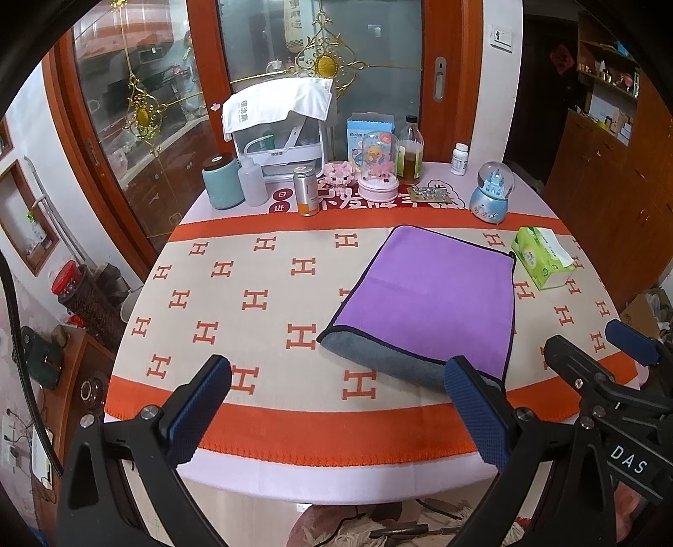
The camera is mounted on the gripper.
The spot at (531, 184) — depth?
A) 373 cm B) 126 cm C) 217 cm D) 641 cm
C)
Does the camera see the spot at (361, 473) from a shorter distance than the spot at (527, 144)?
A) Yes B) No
A)
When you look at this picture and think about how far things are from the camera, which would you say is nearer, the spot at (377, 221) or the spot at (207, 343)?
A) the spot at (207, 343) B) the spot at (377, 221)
A)
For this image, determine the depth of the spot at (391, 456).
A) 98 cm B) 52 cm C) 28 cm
C)
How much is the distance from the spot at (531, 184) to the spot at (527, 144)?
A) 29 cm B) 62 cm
B)
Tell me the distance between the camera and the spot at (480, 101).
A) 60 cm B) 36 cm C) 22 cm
A)
